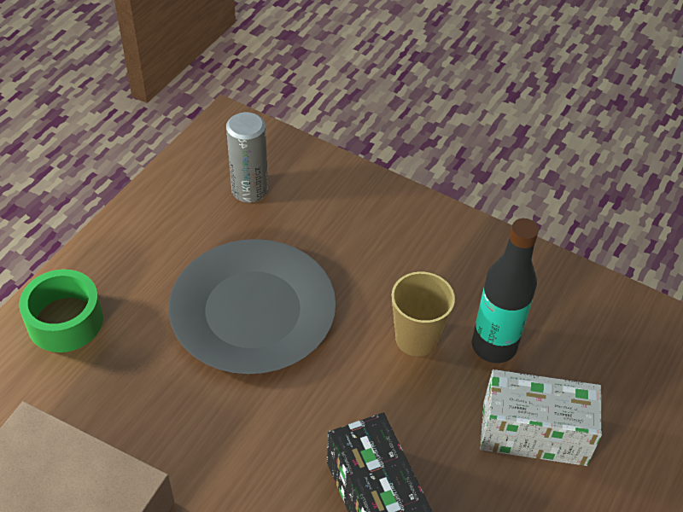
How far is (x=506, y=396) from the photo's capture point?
1150 mm

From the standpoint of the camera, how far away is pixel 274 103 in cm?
292.5

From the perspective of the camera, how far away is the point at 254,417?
3.972ft

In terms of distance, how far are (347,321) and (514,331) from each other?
222 mm

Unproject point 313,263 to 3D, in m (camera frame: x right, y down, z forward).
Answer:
(-0.038, 0.010, 1.344)

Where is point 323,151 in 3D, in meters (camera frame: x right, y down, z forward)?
(-0.028, -0.158, 1.501)

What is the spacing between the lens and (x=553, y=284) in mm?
1353

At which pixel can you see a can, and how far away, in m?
[248, 156], 1.354 m

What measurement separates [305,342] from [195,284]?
175 mm

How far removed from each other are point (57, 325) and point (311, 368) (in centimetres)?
32.0

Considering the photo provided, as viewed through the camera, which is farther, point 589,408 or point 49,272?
point 49,272

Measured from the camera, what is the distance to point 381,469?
3.563ft

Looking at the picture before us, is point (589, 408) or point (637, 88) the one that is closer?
point (589, 408)

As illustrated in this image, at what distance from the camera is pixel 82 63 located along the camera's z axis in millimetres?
3013

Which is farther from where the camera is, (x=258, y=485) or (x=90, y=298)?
(x=90, y=298)

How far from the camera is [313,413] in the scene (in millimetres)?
1217

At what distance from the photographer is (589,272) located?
1368mm

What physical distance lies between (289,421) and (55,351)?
31.6 cm
